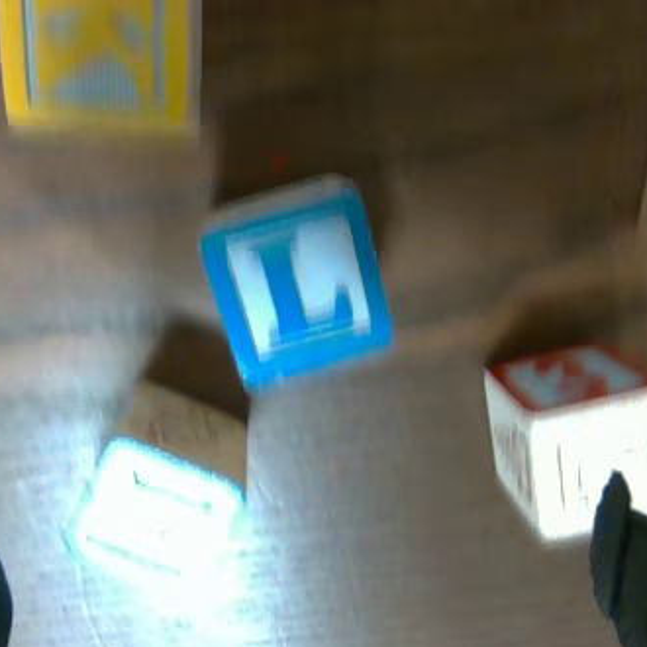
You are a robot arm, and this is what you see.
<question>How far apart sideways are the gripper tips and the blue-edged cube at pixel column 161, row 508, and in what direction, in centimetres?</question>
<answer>From here, 2.5 centimetres to the left.</answer>
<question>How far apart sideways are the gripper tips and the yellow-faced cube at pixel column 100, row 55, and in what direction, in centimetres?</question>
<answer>From here, 3.0 centimetres to the left.</answer>
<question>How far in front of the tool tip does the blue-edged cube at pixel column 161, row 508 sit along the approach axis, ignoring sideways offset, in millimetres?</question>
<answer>Around 32 millimetres forward.</answer>
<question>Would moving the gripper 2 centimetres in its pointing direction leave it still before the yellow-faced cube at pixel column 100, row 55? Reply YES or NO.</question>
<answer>YES</answer>
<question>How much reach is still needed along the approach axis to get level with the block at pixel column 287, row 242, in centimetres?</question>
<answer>About 3.9 centimetres along the axis.</answer>
